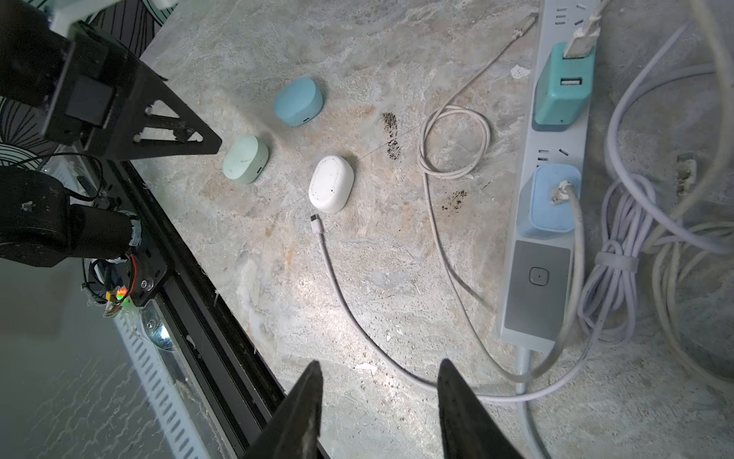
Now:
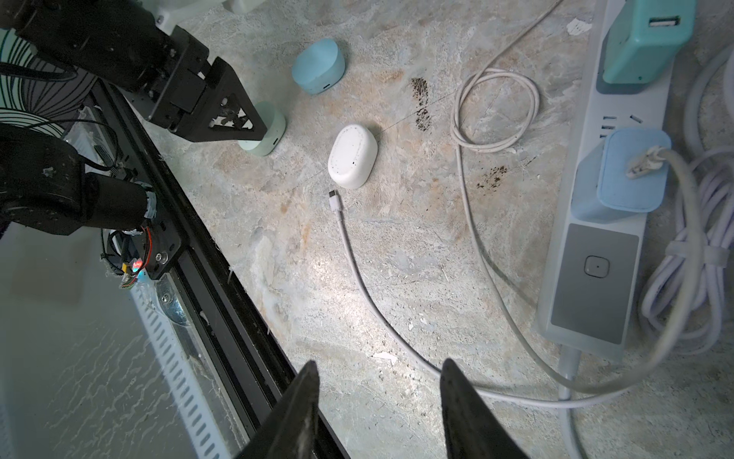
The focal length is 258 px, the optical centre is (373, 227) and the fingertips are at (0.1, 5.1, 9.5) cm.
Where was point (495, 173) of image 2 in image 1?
[457, 196]
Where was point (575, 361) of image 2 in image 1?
[528, 359]
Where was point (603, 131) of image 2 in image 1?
[539, 162]
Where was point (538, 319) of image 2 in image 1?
[496, 324]
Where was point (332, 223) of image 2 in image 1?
[314, 245]
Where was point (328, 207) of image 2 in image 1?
[310, 230]
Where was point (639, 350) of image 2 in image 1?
[580, 346]
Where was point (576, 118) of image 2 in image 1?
[521, 149]
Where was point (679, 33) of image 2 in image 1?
[582, 90]
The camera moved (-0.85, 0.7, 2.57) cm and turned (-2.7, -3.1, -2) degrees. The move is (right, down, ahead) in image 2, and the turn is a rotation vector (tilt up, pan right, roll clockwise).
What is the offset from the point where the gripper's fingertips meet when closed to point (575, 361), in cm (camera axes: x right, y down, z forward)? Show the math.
Same point in image 1: (528, 359)
Lens distortion: small
With the camera's turn undone = (528, 359) rotated by (2.7, 3.1, 2) degrees = (539, 354)
Parallax in x = 539 − 575 = -36 px
Pixels from centre = 539 − 373 = 166 px
Depth = (focal length × move right − pixels from centre × move ahead) / parallax = (258 × (-0.85) − 166 × 2.57) / (-36) = (-219.3 − 426.62) / (-36) = -645.92 / (-36) = 17.9 cm
Right of the camera ≈ 14.0 cm
Down from the camera ≈ 8.7 cm
Offset = (right, down, depth) − fingertips = (14.0, 8.7, 17.9) − (0.1, 5.1, 9.5) = (13.9, 3.6, 8.4) cm
Is that point where the fingertips would close? no
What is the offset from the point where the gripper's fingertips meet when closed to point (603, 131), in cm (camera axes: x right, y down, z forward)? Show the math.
Same point in image 1: (539, 162)
Lens distortion: small
With the camera's turn undone = (539, 162) rotated by (2.7, 3.1, 2) degrees = (564, 153)
Parallax in x = 564 − 603 = -39 px
Pixels from centre = 564 − 373 = 191 px
Depth = (focal length × move right − pixels from centre × move ahead) / parallax = (258 × (-0.85) − 191 × 2.57) / (-39) = (-219.3 − 490.87) / (-39) = -710.17 / (-39) = 18.2 cm
Right of the camera ≈ 16.2 cm
Down from the camera ≈ -6.3 cm
Offset = (right, down, depth) − fingertips = (16.2, -6.3, 18.2) − (0.1, 5.1, 9.5) = (16.1, -11.4, 8.7) cm
Is that point where the fingertips would close? no
